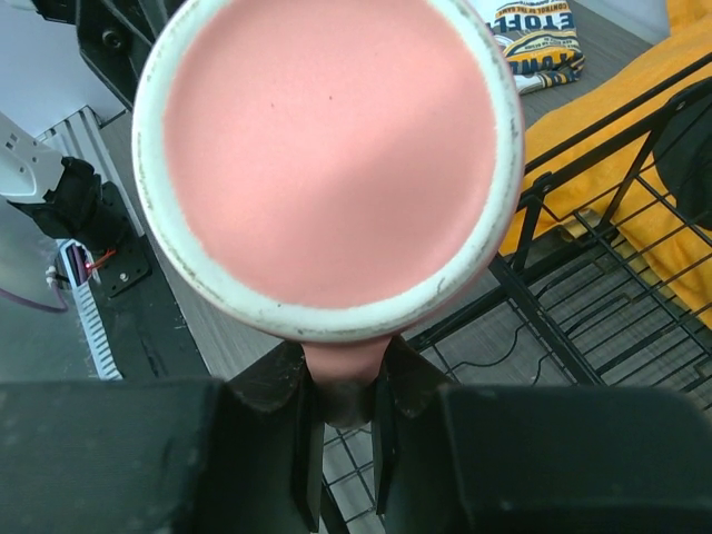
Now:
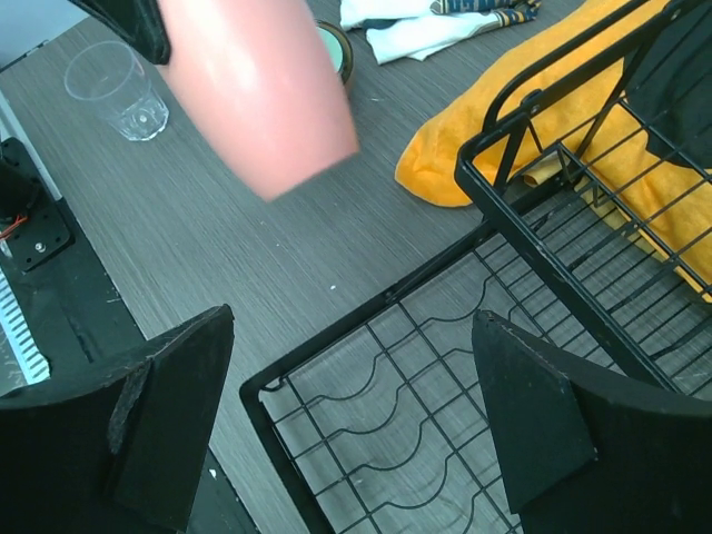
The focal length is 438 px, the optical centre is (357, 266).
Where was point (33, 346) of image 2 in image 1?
[112, 363]
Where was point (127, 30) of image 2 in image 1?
moved
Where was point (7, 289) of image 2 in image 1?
[95, 312]
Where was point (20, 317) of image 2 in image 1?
[103, 337]
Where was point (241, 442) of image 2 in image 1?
hidden
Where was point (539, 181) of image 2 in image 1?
[575, 236]
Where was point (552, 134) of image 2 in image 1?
[583, 195]
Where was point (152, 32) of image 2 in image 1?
moved
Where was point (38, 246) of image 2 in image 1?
[122, 276]
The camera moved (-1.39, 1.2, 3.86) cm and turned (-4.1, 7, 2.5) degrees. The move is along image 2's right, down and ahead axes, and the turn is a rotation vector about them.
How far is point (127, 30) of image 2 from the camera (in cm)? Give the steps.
In image 1: it moved, so can't triangulate
Depth ≈ 19.7 cm
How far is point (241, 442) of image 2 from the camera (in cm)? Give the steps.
In image 1: hidden, so can't triangulate
Depth ≈ 41.5 cm
